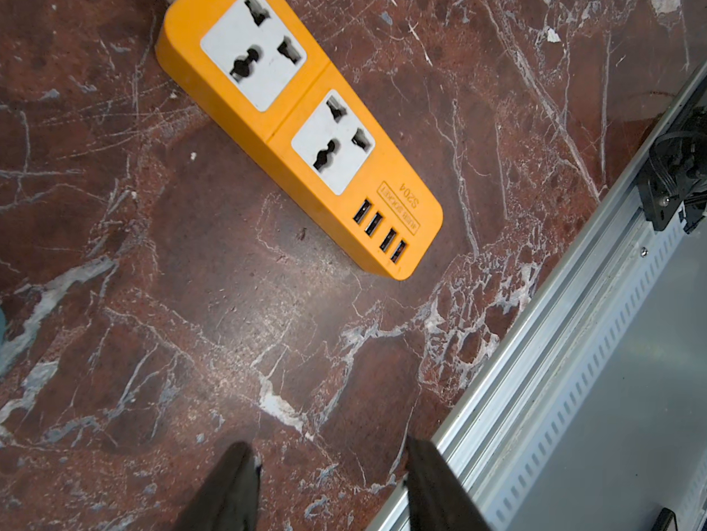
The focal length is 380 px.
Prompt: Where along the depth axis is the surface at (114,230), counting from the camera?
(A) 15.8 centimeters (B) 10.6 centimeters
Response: A

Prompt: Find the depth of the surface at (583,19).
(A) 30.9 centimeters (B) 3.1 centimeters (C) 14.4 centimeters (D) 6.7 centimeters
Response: A

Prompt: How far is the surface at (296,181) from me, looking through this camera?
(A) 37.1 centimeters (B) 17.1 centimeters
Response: B

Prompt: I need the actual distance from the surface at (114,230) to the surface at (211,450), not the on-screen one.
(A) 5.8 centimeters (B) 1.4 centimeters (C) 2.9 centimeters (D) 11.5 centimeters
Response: D

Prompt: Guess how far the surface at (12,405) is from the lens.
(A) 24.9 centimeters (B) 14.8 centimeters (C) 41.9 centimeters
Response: B

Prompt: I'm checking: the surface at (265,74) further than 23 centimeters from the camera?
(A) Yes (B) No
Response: B

